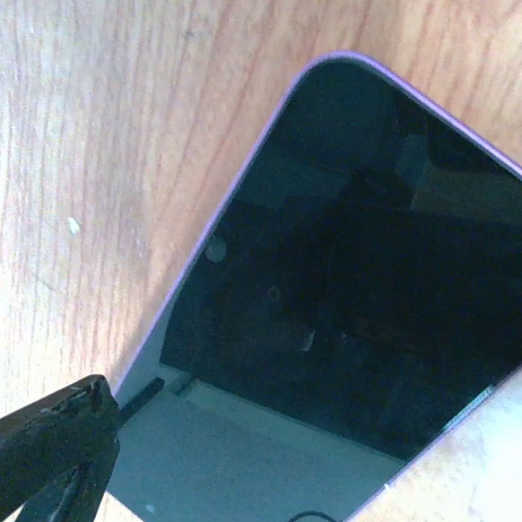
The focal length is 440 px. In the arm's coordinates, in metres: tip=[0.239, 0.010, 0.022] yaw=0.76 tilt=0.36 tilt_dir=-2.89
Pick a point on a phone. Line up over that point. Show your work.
Phone: pixel (383, 264)
Where the gripper would land: (347, 373)
Offset right in the picture ≈ 0.007 m
Offset up in the picture ≈ 0.028 m
Picture right, in the arm's axes = (cos(yaw), sin(yaw)) = (cos(0.76), sin(0.76)) = (0.725, 0.689)
Picture up, in the arm's axes = (-sin(yaw), cos(yaw)) = (-0.689, 0.725)
Move = offset right × picture right + offset up × picture up = 0.007 × (0.725, 0.689) + 0.028 × (-0.689, 0.725) = (-0.014, 0.025) m
Target = tip + move = (0.239, 0.010) + (-0.014, 0.025) = (0.225, 0.035) m
Distance to move = √((-0.014)² + 0.025²) = 0.029 m
Lined up to begin with (within 0.02 m)? 0.029 ≥ 0.02, so no
